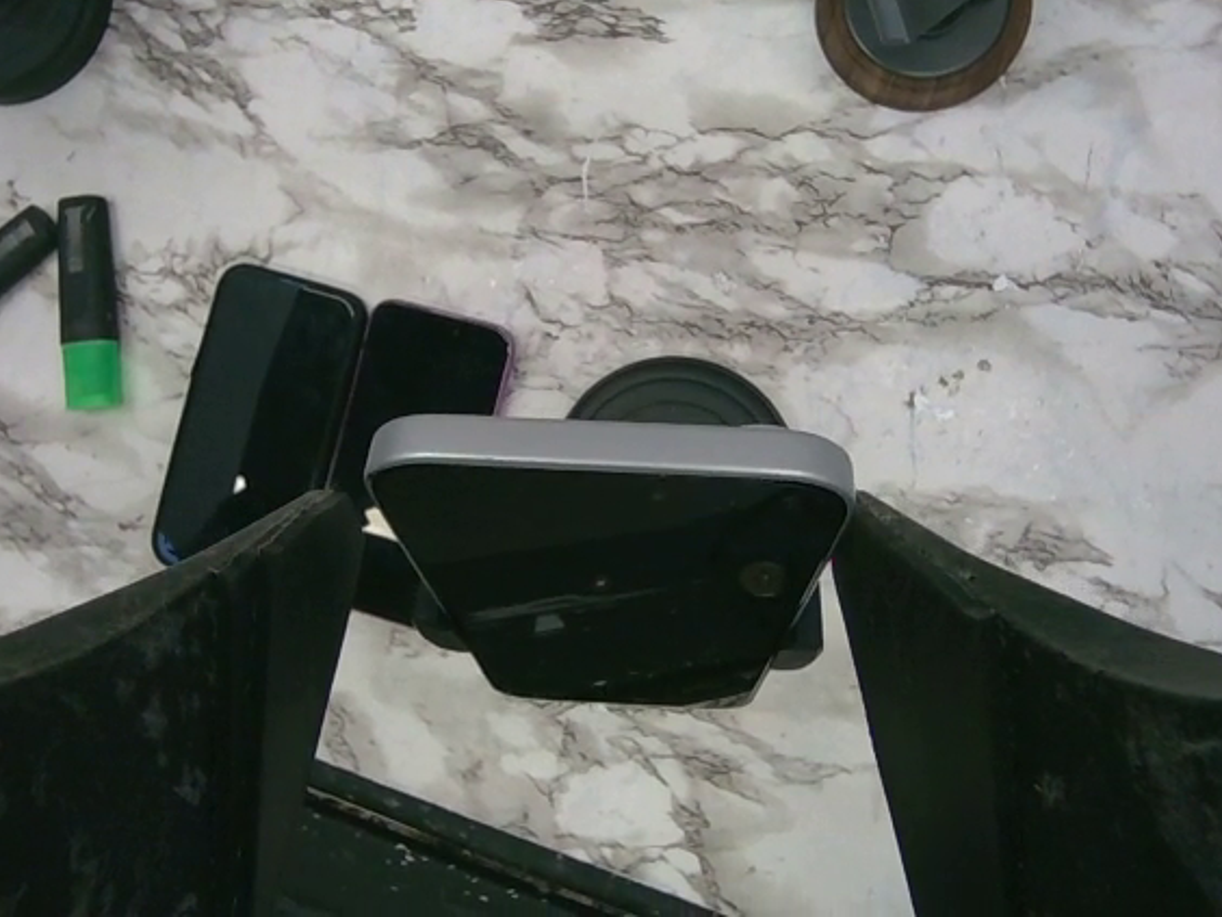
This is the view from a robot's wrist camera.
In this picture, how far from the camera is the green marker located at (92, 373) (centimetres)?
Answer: Roughly 40.6 cm.
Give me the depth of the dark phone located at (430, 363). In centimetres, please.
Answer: The depth is 39.2 cm.
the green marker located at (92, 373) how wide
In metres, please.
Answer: Around 0.025 m across.
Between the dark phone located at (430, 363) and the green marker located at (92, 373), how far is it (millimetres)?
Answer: Estimated: 168 mm.
